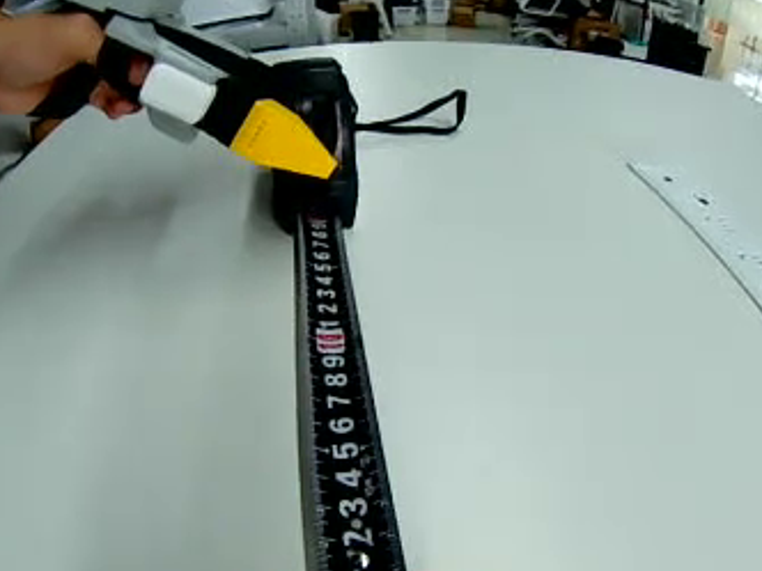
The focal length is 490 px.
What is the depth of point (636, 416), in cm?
17.1
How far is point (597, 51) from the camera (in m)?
3.332
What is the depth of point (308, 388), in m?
0.166
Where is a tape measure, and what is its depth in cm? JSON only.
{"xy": [352, 530], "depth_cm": 12.3}
